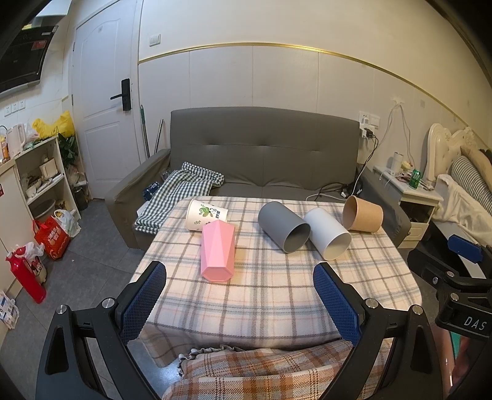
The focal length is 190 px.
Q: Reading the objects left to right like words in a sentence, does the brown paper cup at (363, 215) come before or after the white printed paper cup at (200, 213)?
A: after
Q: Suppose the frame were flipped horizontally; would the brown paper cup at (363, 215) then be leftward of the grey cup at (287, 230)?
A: yes
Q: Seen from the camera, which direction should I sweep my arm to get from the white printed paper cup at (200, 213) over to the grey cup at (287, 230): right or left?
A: right
